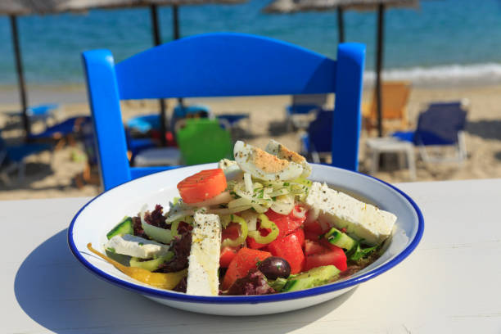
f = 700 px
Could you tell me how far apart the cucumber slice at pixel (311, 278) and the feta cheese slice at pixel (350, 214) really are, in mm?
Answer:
72 millimeters
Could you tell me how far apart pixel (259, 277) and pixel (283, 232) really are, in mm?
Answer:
57 millimeters
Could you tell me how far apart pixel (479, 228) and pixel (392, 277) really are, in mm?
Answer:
114 millimeters
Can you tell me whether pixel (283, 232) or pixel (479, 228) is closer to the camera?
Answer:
Pixel (283, 232)
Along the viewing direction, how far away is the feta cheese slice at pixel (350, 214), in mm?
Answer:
502 millimeters
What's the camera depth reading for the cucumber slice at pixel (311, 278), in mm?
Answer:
451 millimeters
